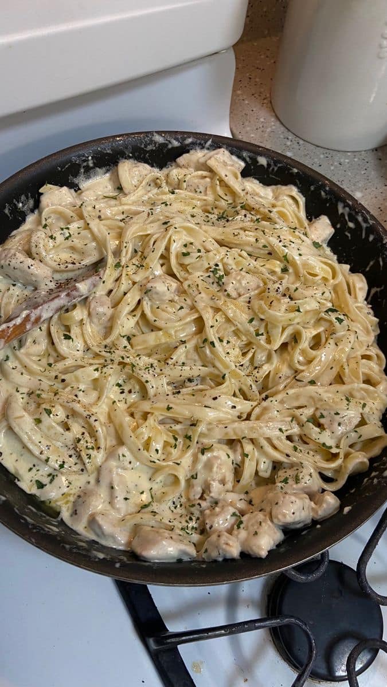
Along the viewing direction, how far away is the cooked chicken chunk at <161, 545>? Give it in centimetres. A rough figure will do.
47 cm
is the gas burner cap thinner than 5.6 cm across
no
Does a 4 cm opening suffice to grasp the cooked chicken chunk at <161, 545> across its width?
yes
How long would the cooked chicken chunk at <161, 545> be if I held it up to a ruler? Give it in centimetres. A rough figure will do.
4 cm
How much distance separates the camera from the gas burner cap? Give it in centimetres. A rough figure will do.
51 cm
